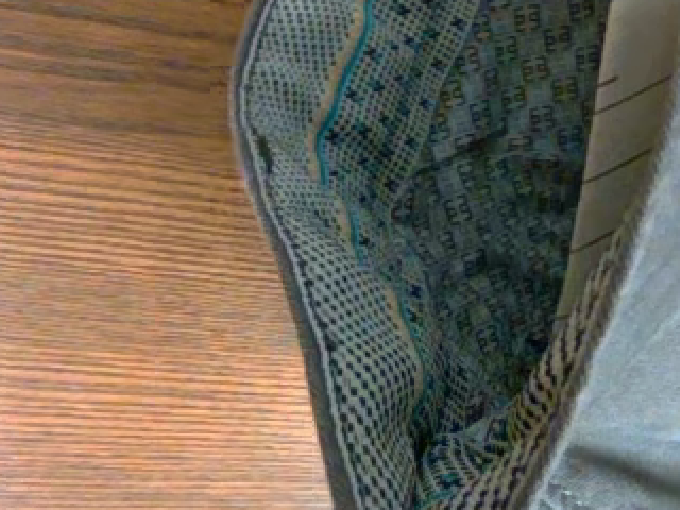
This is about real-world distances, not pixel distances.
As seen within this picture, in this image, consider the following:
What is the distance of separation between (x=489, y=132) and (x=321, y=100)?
4.4cm

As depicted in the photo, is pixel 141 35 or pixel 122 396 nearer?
pixel 141 35

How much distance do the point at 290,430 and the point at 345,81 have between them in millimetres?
92

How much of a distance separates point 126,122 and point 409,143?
0.210 feet

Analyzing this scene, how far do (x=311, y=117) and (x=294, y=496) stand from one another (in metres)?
0.104

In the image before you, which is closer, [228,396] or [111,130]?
[111,130]

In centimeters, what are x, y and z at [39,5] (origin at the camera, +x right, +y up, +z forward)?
(-6.1, 5.1, 14.7)

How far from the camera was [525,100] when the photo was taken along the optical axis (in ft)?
0.553

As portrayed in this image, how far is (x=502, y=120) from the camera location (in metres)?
0.169

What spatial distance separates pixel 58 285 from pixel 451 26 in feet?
0.356

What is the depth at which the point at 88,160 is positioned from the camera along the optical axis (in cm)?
15.8

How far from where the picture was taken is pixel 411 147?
0.547 ft

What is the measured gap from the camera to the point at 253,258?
0.560ft

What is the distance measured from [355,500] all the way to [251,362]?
103 millimetres

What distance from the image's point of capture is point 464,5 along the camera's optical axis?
159 mm

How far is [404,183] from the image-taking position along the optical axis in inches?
6.59

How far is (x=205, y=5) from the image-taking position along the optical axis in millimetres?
152

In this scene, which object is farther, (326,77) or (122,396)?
(122,396)

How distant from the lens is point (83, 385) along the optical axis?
173mm

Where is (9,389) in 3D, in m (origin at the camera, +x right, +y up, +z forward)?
(-0.076, -0.031, 0.170)

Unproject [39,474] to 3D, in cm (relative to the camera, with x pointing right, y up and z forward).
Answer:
(-7.3, -5.4, 17.7)
